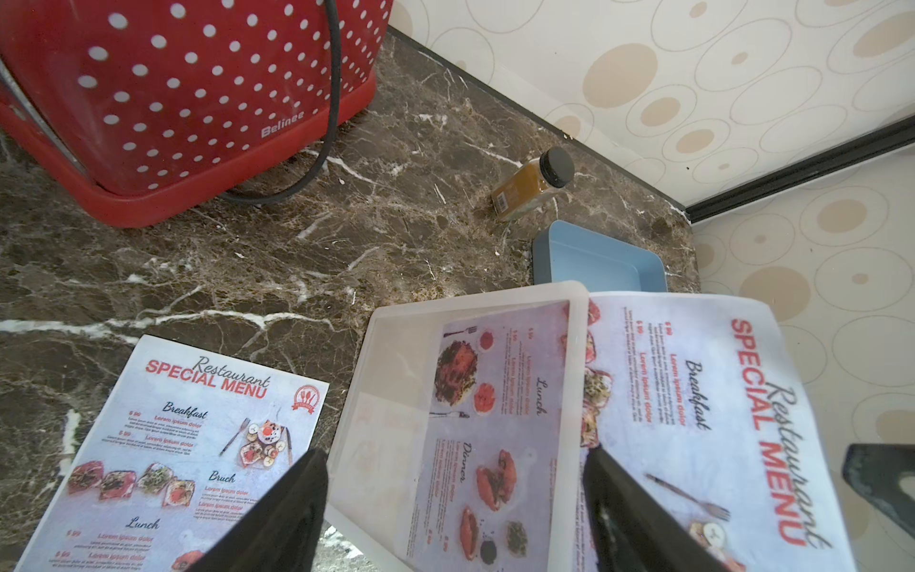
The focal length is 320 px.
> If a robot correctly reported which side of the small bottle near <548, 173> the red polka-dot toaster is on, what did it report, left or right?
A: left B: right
A: left
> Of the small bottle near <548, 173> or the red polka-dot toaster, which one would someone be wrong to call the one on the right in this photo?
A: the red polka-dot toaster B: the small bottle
A: the red polka-dot toaster
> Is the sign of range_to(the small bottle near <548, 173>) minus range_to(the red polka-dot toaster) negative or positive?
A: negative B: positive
B: positive
